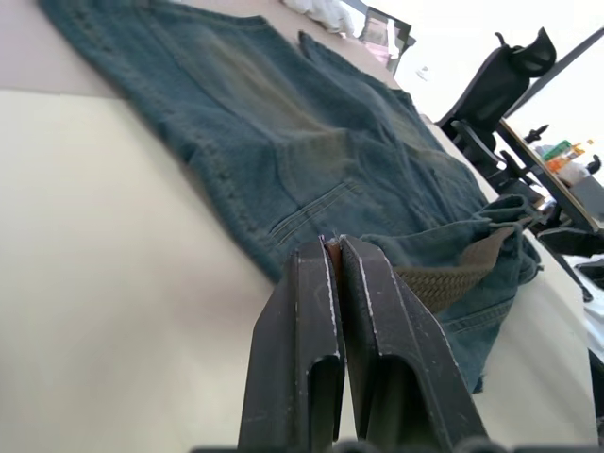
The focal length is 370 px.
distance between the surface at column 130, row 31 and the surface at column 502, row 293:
36.6 cm
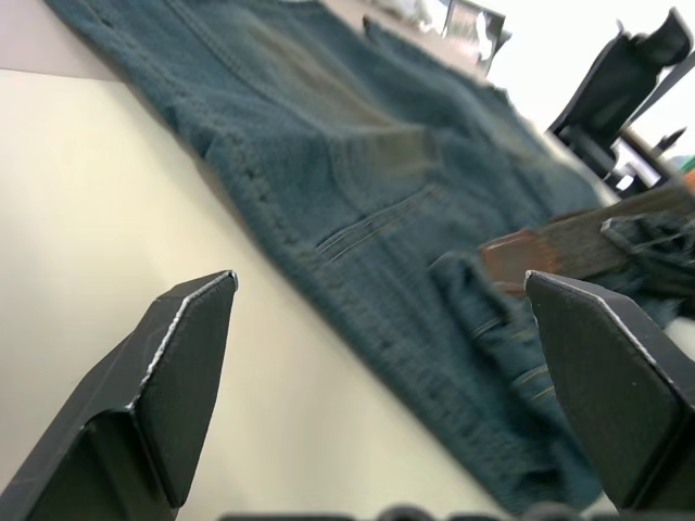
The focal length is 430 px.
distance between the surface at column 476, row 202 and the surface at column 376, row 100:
11.1 cm
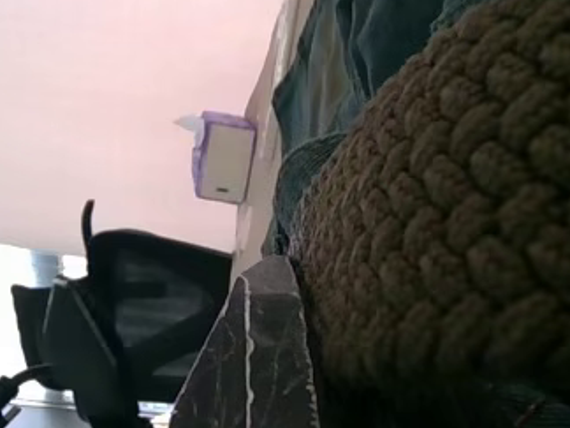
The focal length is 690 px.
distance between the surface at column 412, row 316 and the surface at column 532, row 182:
1.5 cm
